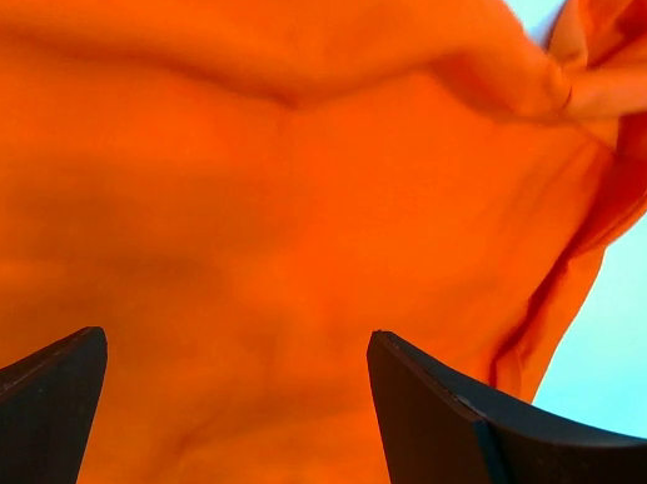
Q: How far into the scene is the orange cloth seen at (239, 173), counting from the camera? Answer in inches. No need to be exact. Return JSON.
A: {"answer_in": 7}
